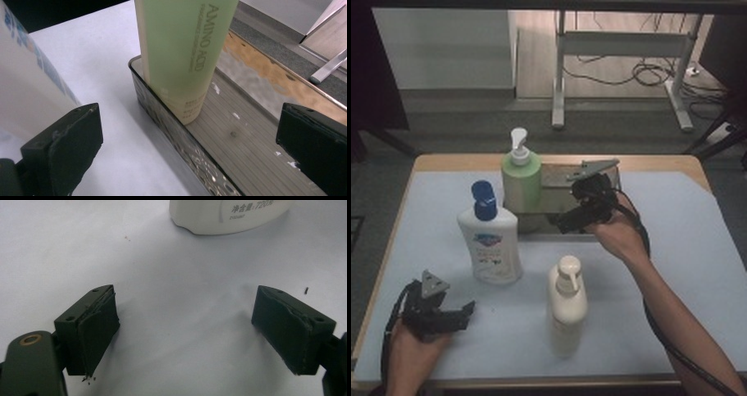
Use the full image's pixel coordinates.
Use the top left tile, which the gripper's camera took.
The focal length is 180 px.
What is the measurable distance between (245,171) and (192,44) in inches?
6.82

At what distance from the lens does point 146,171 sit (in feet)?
0.696

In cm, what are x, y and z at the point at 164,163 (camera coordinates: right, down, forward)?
(-1.1, 8.0, 21.8)

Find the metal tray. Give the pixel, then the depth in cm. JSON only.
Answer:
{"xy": [246, 150], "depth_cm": 23.1}

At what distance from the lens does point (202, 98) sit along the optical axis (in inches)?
8.28

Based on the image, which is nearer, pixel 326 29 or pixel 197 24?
pixel 197 24

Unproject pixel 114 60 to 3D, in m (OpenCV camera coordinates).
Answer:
(-0.102, -0.065, 0.312)

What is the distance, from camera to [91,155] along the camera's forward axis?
0.253 ft

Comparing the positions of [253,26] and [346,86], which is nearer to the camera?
[346,86]

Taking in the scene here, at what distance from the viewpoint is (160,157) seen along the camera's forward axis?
0.222 metres

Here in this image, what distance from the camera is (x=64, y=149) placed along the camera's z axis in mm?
60

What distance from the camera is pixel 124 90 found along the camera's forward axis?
0.911 ft

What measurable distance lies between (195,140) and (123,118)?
0.131m

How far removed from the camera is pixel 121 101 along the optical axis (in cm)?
26.5

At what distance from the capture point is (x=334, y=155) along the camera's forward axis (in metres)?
0.061

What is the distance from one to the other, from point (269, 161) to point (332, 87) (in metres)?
1.305

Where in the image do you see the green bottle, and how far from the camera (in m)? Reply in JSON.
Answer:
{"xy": [184, 52], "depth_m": 0.134}

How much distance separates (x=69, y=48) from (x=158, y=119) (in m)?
0.233

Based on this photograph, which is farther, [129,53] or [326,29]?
[326,29]
